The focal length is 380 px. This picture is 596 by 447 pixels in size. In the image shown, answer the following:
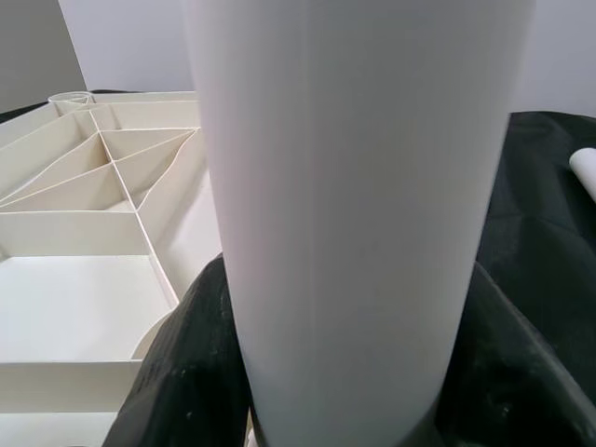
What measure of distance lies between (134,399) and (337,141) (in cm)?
4.8

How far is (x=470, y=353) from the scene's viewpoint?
5.5cm

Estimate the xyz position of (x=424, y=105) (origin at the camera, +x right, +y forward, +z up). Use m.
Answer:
(0.015, 0.045, 0.013)

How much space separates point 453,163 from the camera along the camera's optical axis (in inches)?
1.98

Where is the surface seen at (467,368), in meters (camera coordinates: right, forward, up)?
(0.025, 0.056, -0.023)

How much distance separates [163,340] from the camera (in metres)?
0.061

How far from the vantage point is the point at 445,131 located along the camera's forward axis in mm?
48

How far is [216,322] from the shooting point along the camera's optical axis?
0.059 m

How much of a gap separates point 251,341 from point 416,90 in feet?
0.138

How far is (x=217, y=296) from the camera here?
0.064 meters

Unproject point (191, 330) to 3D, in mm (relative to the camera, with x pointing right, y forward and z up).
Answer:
(-17, 59, -18)

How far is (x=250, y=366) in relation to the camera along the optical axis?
0.198ft

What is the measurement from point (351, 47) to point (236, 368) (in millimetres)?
49

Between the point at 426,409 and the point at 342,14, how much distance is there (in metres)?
0.057

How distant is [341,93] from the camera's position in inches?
1.70

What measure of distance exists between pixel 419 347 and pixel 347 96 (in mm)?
36

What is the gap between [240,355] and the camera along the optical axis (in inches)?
2.39
